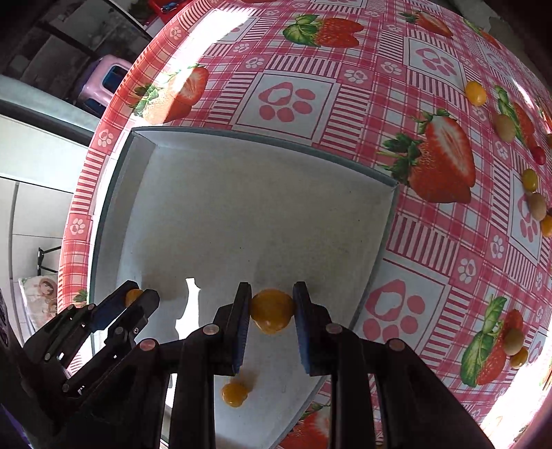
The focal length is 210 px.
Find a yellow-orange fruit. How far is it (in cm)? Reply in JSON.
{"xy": [272, 311], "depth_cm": 10.8}
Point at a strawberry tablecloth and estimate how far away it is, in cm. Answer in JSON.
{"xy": [286, 100], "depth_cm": 14.5}
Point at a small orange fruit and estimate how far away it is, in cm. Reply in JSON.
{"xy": [235, 394], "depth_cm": 12.1}
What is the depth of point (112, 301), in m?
0.132
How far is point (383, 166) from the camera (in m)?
0.124
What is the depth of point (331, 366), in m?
0.065
